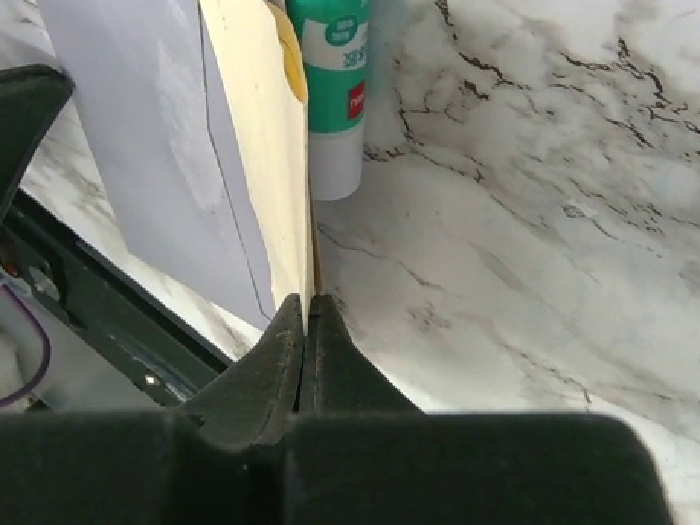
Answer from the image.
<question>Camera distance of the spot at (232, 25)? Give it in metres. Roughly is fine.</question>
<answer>Approx. 0.15 m</answer>
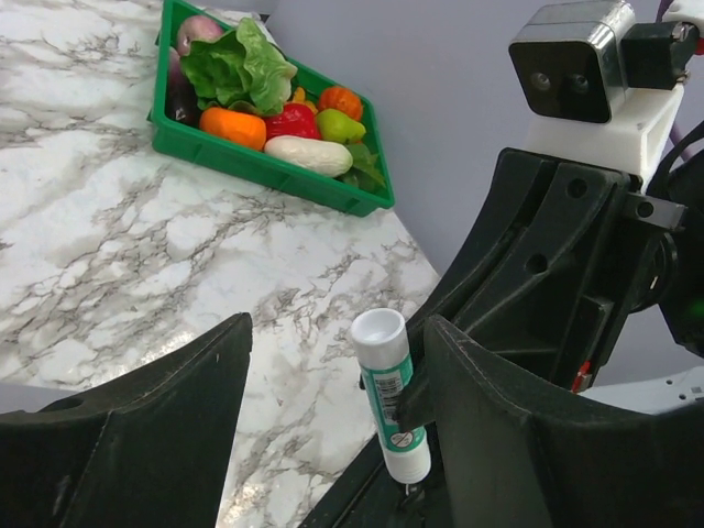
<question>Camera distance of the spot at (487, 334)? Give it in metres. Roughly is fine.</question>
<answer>Approx. 0.17 m</answer>
